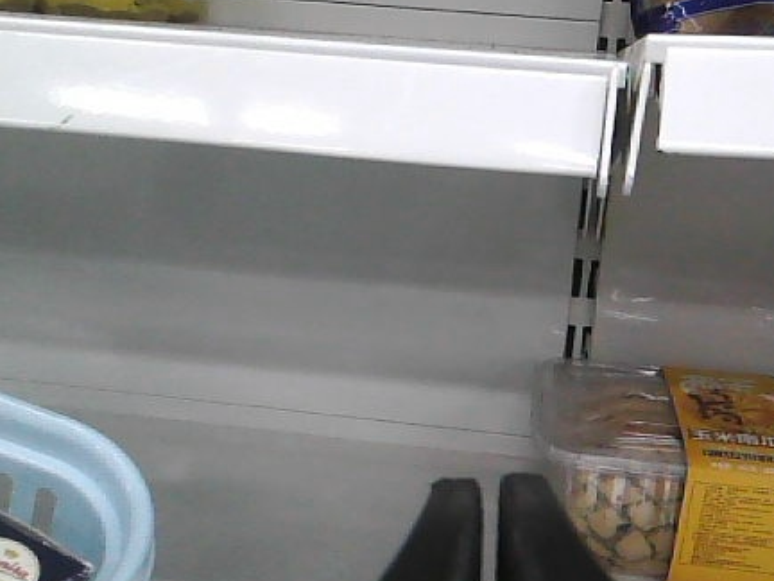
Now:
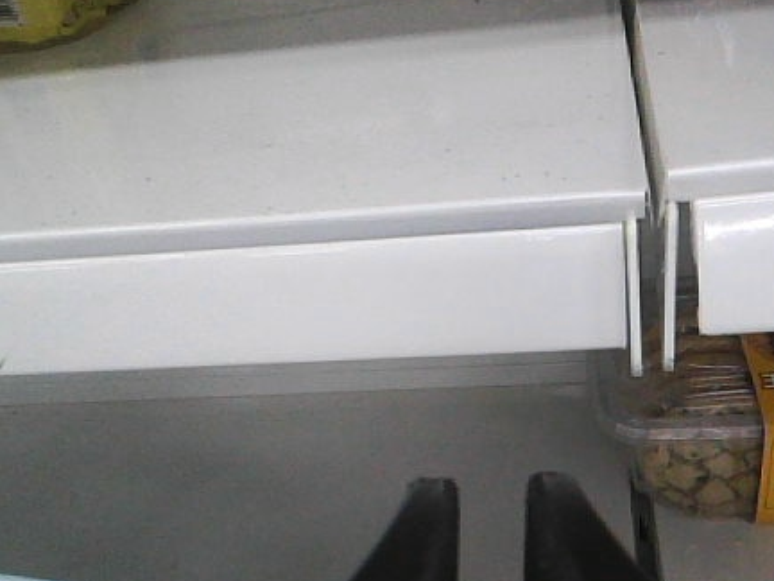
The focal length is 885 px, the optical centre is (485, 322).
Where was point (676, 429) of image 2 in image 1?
[607, 458]
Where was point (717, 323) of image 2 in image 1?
[672, 147]
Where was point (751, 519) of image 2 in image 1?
[663, 579]
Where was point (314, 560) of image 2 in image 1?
[230, 557]
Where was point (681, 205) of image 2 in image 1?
[656, 66]
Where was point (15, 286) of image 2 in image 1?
[98, 56]
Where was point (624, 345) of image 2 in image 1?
[594, 176]
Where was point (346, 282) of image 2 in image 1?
[377, 93]
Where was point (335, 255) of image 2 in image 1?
[373, 69]
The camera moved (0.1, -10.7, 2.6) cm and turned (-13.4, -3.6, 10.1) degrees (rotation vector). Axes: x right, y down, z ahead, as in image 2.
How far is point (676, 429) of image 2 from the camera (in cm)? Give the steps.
Match in image 1: (607, 458)
Lens distortion: small
With the camera's turn undone = (607, 458) rotated by (13.4, 3.6, -10.1) degrees = (667, 223)
Disparity in y = 223 − 429 = -206 px
Pixels from centre = 223 − 322 = -99 px
Depth = (focal length × move down − pixels from centre × move ahead) ÷ disparity = (885 × (-10.7) − (-99) × 2.6) ÷ (-206) = (-9469.5 − (-257.4)) ÷ (-206) = -9212.1 ÷ (-206) = 44.7 cm
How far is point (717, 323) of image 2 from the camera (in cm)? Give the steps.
Match in image 1: (672, 147)
Lens distortion: small
With the camera's turn undone = (672, 147) rotated by (13.4, 3.6, -10.1) degrees = (693, -126)
Disparity in y = -126 − 323 = -449 px
Pixels from centre = -126 − 322 = -448 px
Depth = (focal length × move down − pixels from centre × move ahead) ÷ disparity = (885 × (-10.7) − (-448) × 2.6) ÷ (-449) = (-9469.5 − (-1164.8)) ÷ (-449) = -8304.7 ÷ (-449) = 18.5 cm
